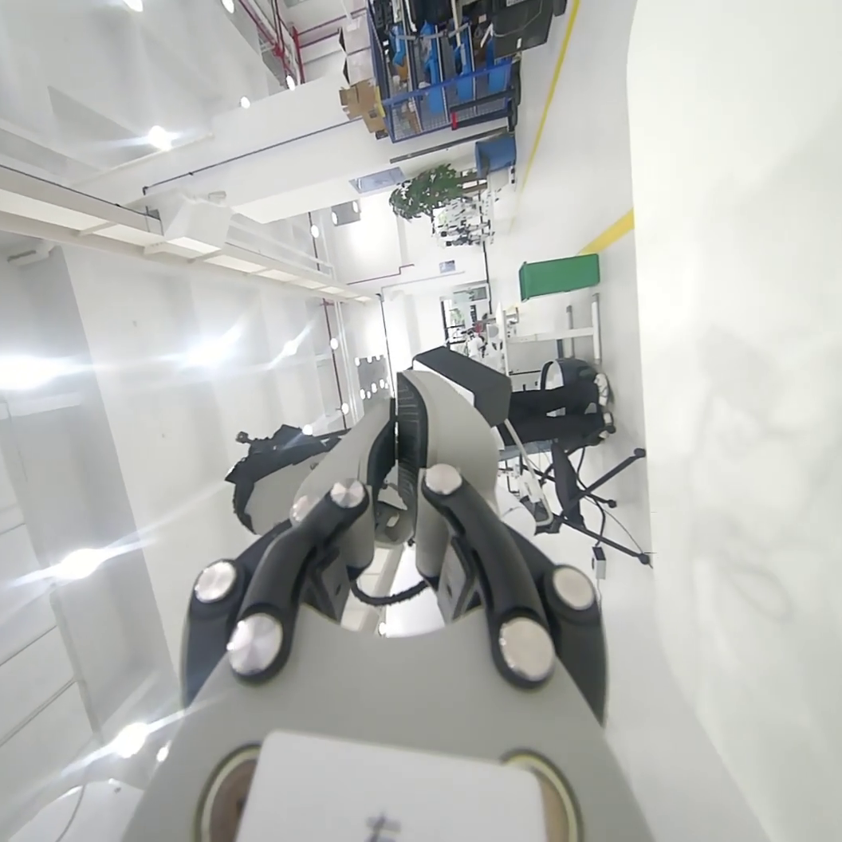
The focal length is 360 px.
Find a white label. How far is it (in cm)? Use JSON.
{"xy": [316, 788], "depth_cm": 4.5}
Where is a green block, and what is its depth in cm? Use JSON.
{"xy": [571, 273], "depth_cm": 230.3}
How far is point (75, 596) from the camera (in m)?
3.22
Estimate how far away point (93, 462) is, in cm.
349.3
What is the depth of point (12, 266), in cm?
331.1
